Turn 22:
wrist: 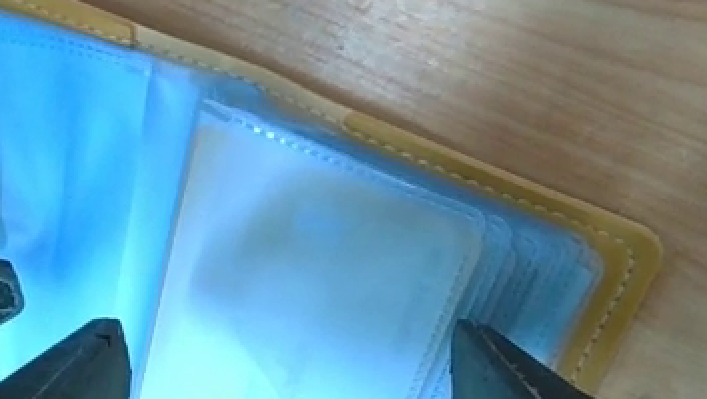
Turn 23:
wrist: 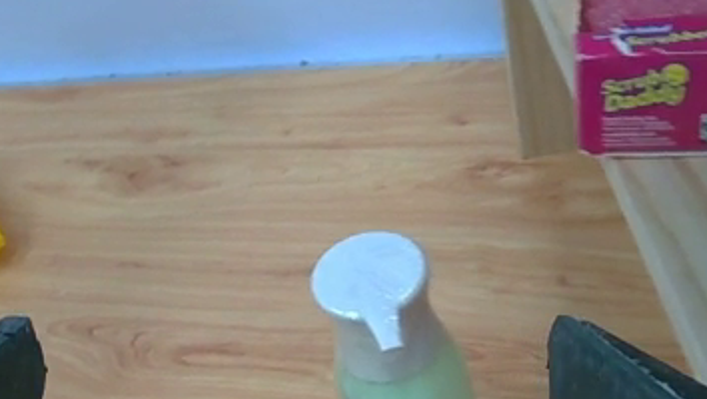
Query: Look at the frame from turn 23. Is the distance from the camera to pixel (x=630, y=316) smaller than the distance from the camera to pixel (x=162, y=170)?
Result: Yes.
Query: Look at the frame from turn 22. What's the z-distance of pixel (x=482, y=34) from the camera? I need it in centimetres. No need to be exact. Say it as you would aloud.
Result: Fourteen centimetres.
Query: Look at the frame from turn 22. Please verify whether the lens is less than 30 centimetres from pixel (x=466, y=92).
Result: Yes.
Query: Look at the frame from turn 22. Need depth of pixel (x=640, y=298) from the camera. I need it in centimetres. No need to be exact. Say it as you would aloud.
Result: Fifteen centimetres.
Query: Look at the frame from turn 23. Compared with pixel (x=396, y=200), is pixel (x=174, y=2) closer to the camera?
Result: No.
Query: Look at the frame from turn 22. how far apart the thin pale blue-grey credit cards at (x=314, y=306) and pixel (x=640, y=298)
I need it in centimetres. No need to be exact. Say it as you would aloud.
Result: Six centimetres.
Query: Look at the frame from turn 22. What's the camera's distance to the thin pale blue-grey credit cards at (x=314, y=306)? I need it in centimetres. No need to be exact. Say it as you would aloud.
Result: Sixteen centimetres.
